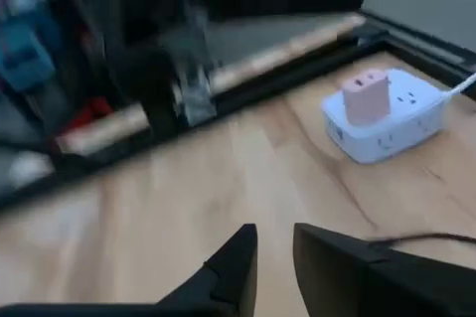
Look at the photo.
The distance separating the white power strip at (373, 142) from the fingertips is 26.4 centimeters.
